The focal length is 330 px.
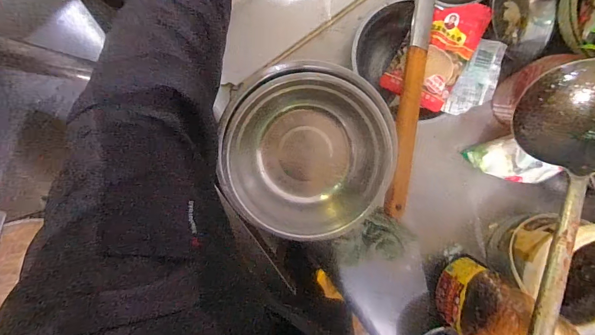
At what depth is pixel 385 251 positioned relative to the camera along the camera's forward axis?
0.669 meters

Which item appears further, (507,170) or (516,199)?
(516,199)

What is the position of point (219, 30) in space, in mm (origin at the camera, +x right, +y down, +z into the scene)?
(-97, -170, 415)

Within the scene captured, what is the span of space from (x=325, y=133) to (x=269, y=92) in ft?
0.388

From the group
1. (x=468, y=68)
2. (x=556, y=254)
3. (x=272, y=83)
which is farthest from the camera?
(x=468, y=68)

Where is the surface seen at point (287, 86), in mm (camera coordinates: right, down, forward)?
(-13, -109, 454)

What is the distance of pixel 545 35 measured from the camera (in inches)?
23.92

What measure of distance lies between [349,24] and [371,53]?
0.073 metres

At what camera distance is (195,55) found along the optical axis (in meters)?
0.357

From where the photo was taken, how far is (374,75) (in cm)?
63.0

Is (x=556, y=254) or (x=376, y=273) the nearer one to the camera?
(x=556, y=254)

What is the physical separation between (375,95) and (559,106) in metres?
0.205

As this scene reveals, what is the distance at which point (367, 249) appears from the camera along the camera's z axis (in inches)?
26.56

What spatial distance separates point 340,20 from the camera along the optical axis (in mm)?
641

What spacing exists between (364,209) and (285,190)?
131mm

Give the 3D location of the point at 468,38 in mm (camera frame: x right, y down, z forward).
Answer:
(297, -224, 580)

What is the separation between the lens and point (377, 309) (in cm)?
71.1

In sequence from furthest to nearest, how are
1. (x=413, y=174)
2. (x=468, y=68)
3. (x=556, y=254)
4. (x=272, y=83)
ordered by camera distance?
1. (x=413, y=174)
2. (x=468, y=68)
3. (x=272, y=83)
4. (x=556, y=254)

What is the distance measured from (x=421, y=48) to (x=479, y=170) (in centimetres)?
28.3

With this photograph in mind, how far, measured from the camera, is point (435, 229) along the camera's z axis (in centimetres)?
69.6

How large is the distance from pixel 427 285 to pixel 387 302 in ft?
0.300

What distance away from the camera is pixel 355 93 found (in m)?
0.458
